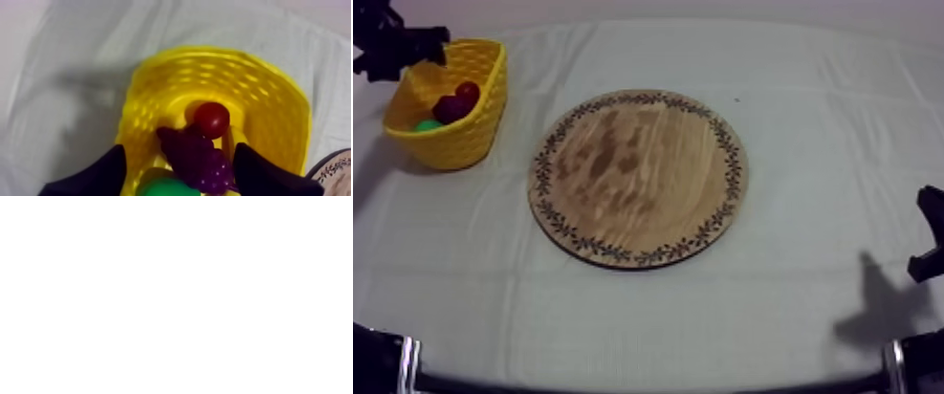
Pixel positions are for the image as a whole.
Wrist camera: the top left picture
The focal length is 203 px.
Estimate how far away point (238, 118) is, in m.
0.288
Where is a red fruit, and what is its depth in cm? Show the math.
Position in the image: (211, 119)
Endpoints: (195, 111), (227, 127)
Span in the image = √((227 - 195)² + (127 - 111)²) = 36 px
Real span ≈ 4.9 cm
Distance from the camera = focal length × real span / span in the image = 203 × 4.9 / 36 = 27.6 cm
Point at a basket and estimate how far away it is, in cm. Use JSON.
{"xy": [261, 94], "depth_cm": 23.8}
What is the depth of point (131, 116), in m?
0.201
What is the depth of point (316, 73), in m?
0.312
